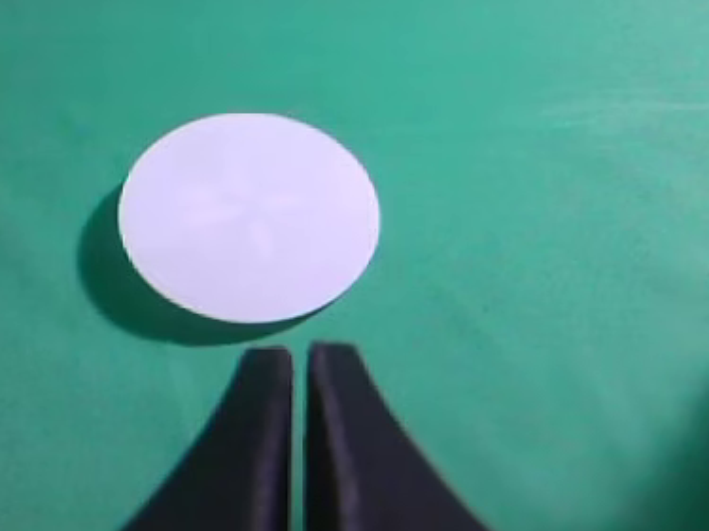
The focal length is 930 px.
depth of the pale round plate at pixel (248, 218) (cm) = 42.0
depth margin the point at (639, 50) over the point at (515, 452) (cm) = 12.8
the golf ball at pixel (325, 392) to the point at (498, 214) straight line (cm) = Not in the image.
